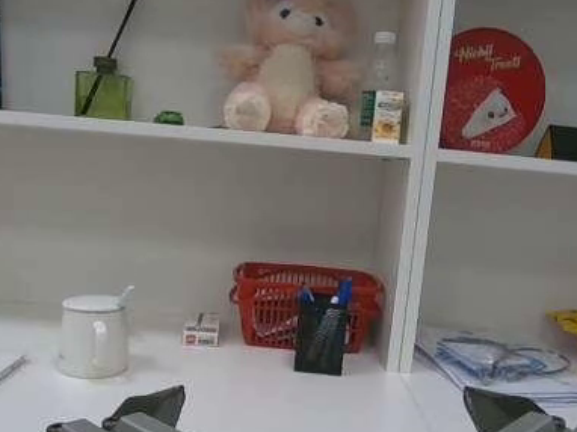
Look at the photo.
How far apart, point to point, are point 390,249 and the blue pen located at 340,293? I get 13.7 cm.
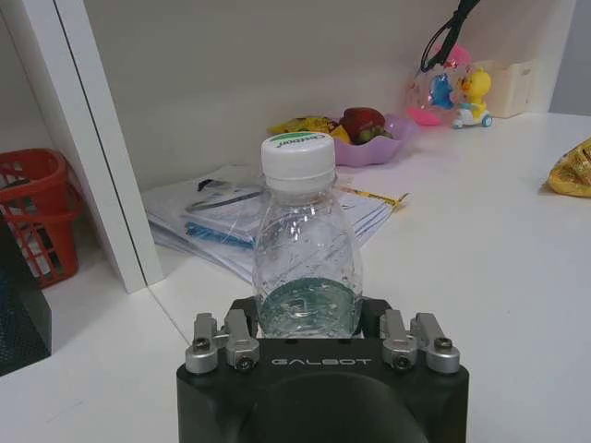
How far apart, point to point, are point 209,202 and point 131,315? I get 15.7 cm.
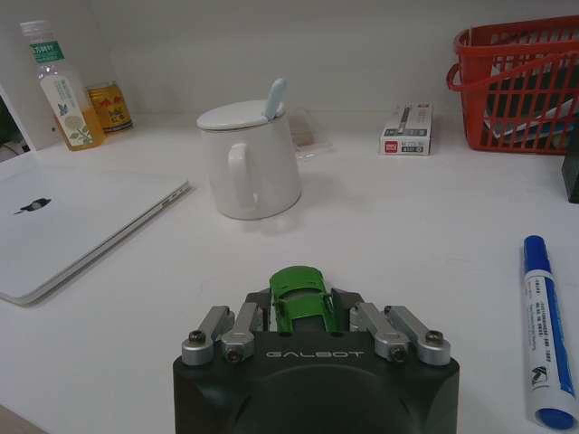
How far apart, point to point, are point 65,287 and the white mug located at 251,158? I get 19.2 cm.
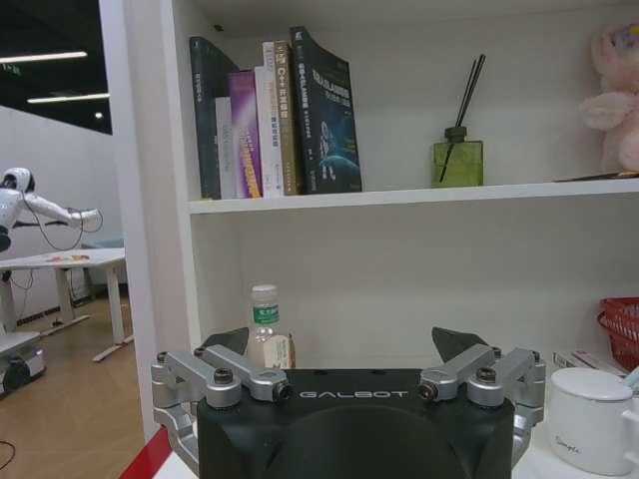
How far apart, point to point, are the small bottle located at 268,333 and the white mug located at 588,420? I get 43.7 cm.
